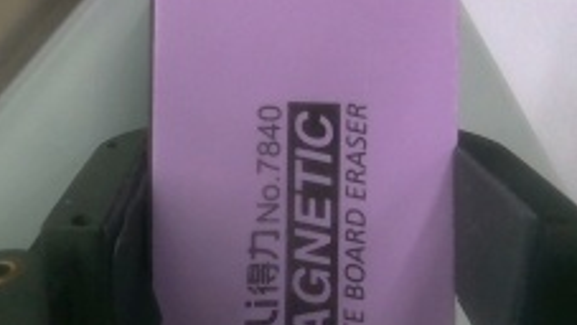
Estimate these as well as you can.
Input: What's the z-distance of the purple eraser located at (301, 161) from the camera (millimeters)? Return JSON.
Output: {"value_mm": 88}
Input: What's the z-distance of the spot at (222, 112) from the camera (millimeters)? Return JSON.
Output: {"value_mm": 86}
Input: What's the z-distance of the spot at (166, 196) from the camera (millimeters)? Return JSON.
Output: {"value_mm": 85}
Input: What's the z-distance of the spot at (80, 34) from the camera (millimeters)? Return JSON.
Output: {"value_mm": 105}
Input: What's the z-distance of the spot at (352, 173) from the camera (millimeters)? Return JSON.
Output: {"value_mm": 90}
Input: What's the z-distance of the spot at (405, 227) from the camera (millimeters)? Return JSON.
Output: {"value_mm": 92}
